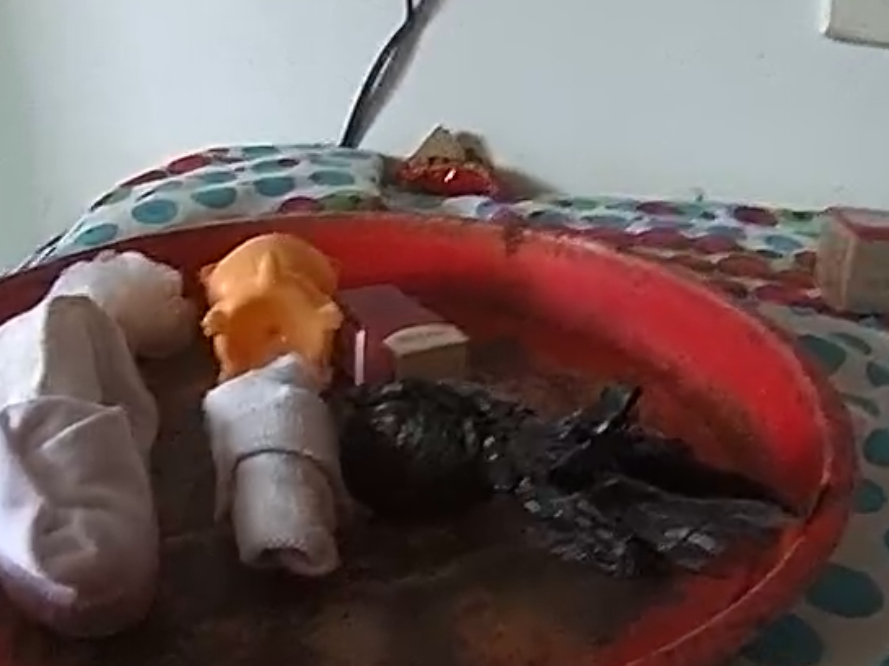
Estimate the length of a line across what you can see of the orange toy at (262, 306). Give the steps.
True size ≈ 5.3 cm
Edge pixels: (205, 301), (346, 315)
Apparent size = √((346 - 205)² + (315 - 301)²) = 142 px
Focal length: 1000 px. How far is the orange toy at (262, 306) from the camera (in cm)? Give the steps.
Distance = focal length · true size / apparent size = 1000 · 5.3 / 142 = 37.3 cm
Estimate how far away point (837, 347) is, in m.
0.412
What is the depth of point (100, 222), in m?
0.516
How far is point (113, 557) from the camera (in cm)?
23.8
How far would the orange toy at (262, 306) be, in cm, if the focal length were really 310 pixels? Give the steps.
Distance = focal length · true size / apparent size = 310 · 5.3 / 142 = 11.6 cm
